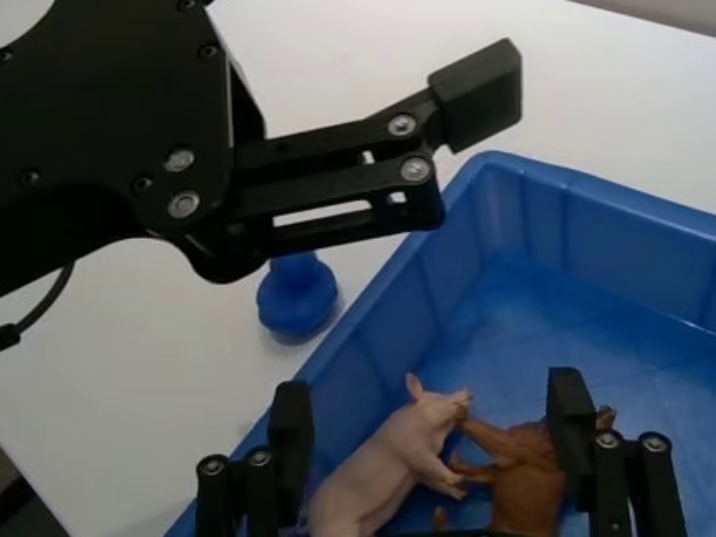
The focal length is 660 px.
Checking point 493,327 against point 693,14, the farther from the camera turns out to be point 693,14.
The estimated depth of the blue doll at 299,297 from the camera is 37 cm.
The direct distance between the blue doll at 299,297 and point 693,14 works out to 36 cm.
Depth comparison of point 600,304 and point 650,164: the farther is point 650,164.
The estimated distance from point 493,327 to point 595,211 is 8 cm.
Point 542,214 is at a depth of 33 cm.
